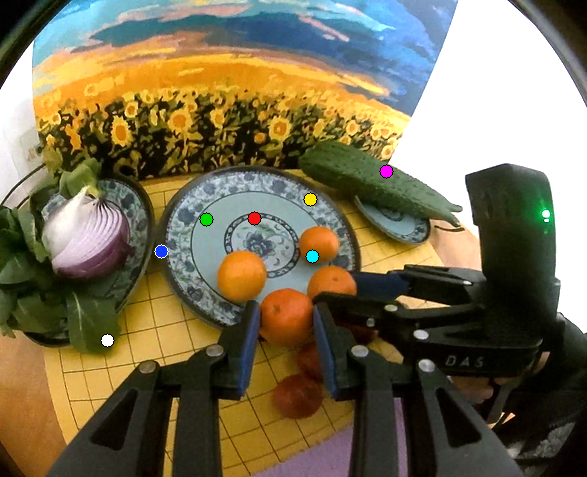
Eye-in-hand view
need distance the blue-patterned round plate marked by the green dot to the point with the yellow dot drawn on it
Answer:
11.0cm
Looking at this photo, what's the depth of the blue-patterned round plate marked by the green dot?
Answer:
19.1cm
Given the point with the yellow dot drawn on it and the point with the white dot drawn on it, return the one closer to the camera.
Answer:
the point with the white dot drawn on it
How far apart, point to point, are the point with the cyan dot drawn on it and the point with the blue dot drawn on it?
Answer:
11.8cm
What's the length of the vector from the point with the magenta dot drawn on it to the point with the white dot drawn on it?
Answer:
33.2cm
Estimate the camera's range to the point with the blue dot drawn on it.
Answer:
15.0cm
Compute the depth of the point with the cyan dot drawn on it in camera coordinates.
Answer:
18.0cm
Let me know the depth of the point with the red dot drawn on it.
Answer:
20.8cm
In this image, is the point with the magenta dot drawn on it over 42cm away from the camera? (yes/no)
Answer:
no
